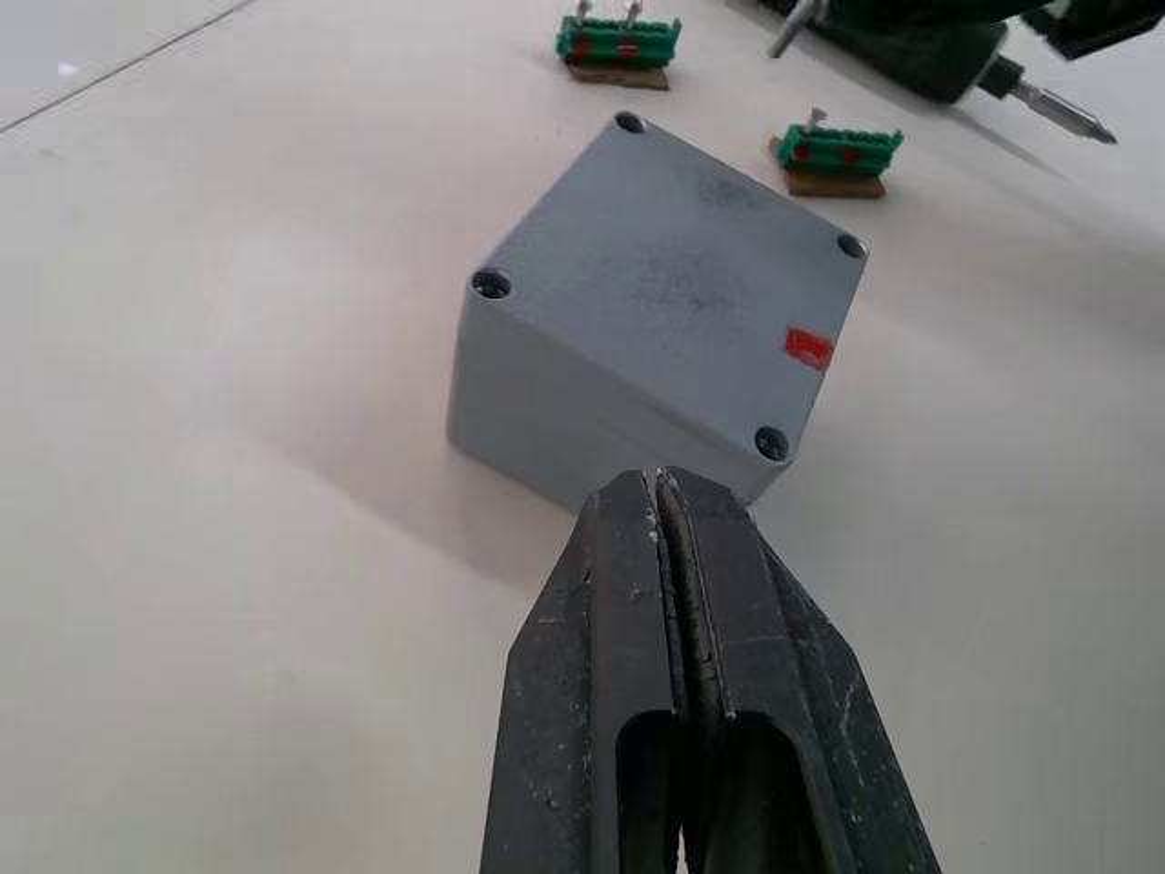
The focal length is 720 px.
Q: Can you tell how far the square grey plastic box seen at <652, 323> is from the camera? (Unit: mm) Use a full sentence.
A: Along the camera's viewing axis, the square grey plastic box seen at <652, 323> is 143 millimeters out.
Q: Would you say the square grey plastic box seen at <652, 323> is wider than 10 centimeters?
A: Nope.
